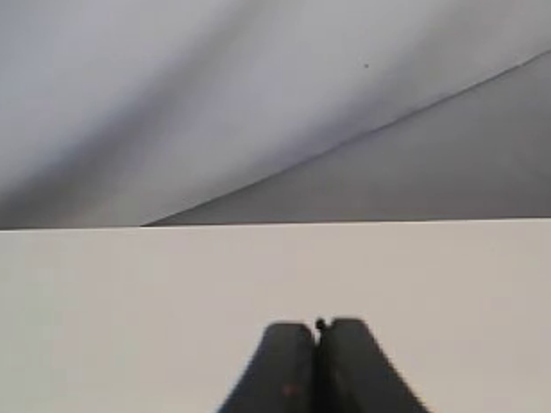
How far away from the viewer does the spot at (247, 156) sit? In mm, please.
=> 945
What distance is there between the spot at (249, 129) and the spot at (453, 235)? In mm, please.
=> 305
Camera distance of the spot at (453, 235)? In mm, please.
=> 702
From this vantage point, how far off is the spot at (292, 165)? In mm, please.
=> 961
Work out how far the spot at (120, 369) is from the camera's viewpoint. In mm, please.
=> 525
Depth estimate for the spot at (249, 129), please. In mm, please.
=> 932
From where this photo was taken, how far away is the spot at (534, 134)? In mm, please.
=> 1017
